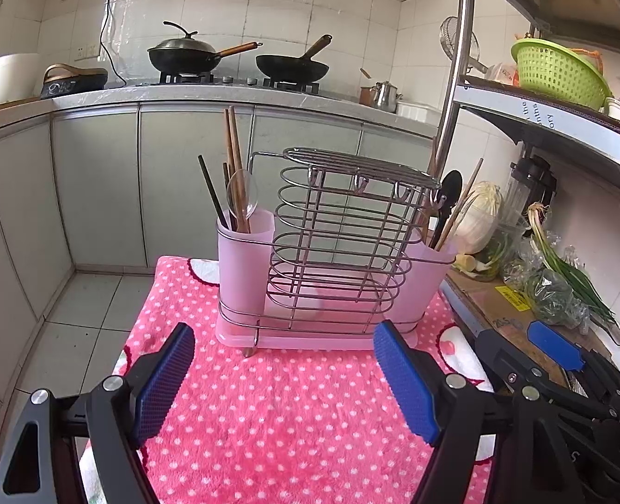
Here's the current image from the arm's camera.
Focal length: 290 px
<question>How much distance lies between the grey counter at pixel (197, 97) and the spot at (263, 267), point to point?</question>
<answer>76.2 cm</answer>
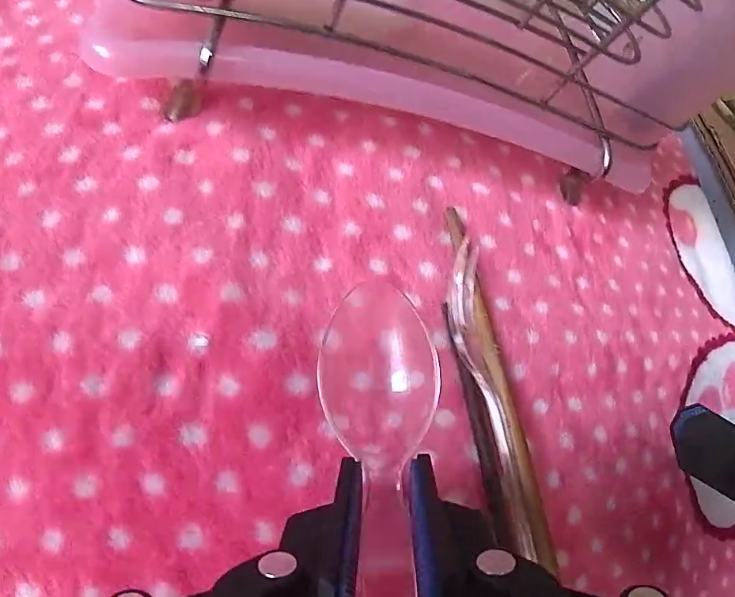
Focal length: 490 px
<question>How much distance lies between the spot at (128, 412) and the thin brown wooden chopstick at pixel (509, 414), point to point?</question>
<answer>12.1 cm</answer>
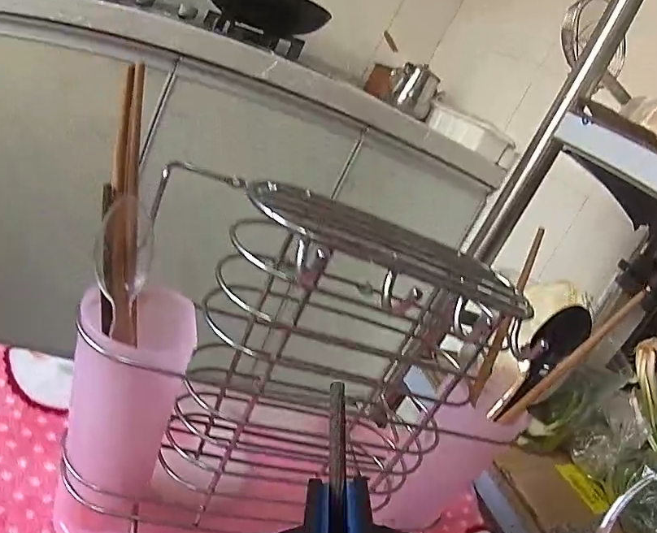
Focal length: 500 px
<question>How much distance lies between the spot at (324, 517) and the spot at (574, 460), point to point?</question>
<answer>60.3 cm</answer>
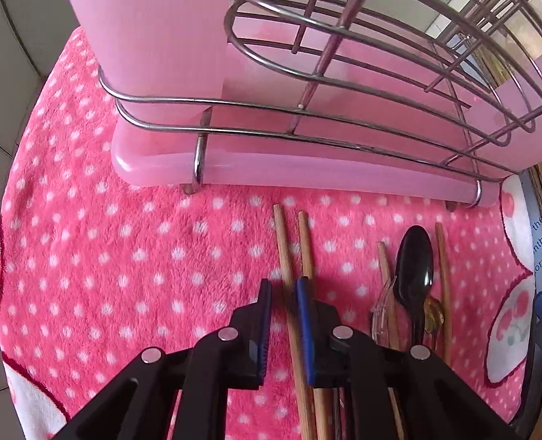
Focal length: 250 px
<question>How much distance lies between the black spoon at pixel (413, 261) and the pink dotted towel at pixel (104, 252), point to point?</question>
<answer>17.9 cm</answer>
